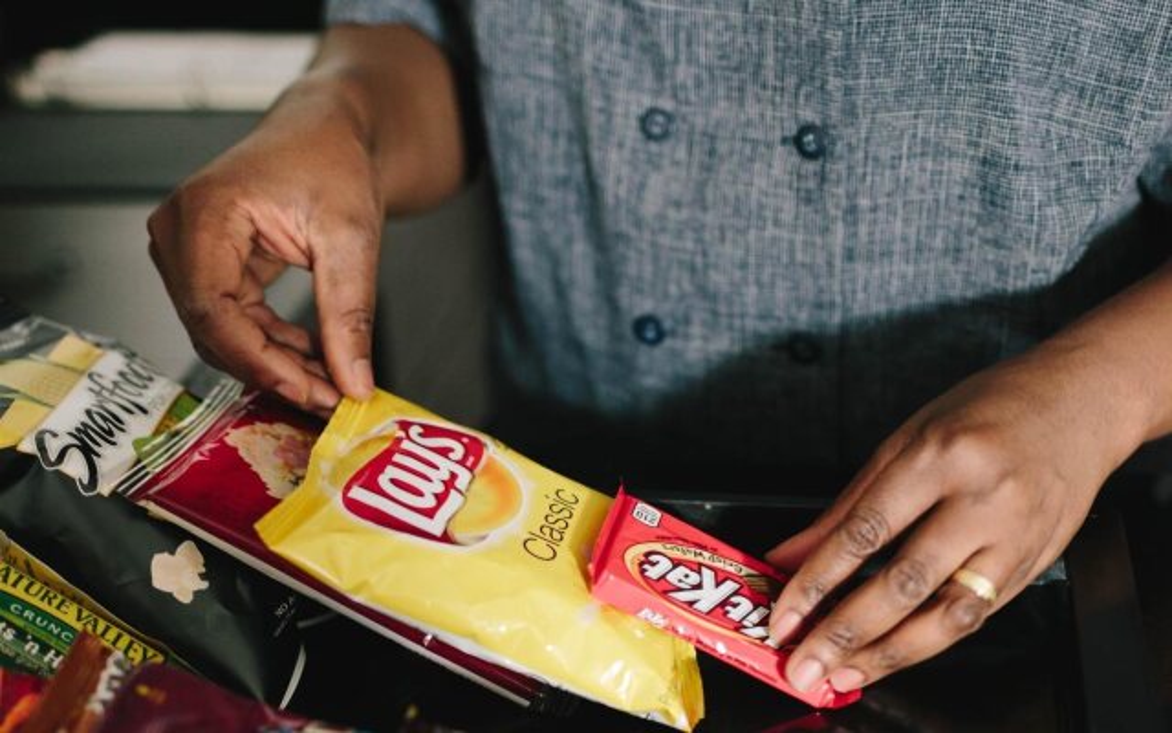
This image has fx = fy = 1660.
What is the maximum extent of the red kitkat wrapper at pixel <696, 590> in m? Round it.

0.10 metres

